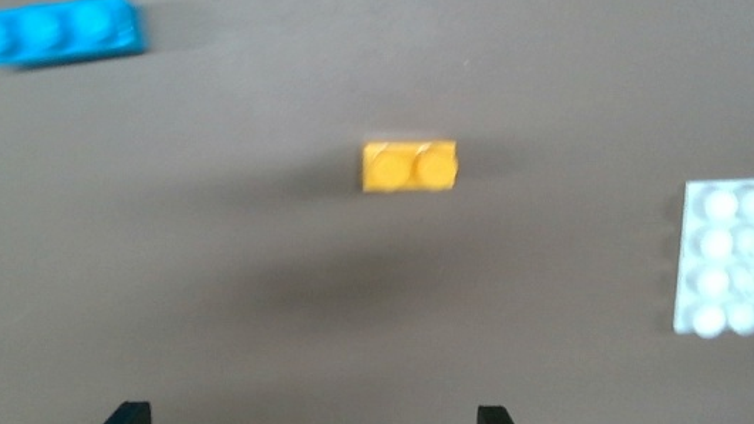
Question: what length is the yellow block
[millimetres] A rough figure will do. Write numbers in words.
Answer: sixty-three millimetres

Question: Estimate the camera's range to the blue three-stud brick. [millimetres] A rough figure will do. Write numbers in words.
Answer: three hundred thirty-two millimetres

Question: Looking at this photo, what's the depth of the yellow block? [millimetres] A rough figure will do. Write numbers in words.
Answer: three hundred seventy-three millimetres

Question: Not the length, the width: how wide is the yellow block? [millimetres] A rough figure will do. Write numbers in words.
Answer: thirty-three millimetres

